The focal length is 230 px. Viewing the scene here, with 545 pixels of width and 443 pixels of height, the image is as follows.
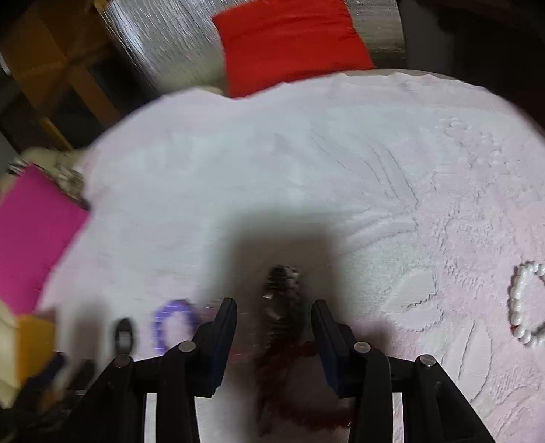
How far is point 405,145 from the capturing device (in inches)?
7.31

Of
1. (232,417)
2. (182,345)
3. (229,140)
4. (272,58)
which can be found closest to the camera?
(182,345)

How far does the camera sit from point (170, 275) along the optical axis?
0.599ft

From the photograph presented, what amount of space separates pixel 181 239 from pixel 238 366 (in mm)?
132

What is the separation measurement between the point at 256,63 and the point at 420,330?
0.637 m

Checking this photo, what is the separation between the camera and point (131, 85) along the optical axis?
68.6 cm

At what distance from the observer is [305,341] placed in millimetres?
115

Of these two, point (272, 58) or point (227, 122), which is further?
point (272, 58)

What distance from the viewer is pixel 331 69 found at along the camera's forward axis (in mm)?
461

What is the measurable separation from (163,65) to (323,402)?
3.402 feet

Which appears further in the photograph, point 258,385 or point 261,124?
point 261,124

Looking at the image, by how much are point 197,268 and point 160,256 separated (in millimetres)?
57

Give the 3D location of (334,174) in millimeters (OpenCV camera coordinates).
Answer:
(54, -41, 189)

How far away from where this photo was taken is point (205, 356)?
2.74 inches

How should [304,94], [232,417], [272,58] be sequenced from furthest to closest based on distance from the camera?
[272,58]
[304,94]
[232,417]

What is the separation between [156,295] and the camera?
6.91 inches

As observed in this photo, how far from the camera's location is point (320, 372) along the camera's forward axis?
0.101 m

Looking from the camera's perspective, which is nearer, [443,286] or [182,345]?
[182,345]

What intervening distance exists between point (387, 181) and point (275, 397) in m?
0.174

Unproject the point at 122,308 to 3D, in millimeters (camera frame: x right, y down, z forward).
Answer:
(-155, 86, 183)

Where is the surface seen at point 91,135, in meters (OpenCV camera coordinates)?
(-0.757, -0.392, 0.681)

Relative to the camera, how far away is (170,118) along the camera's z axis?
15.51 inches

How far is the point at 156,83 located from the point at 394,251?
3.328 ft
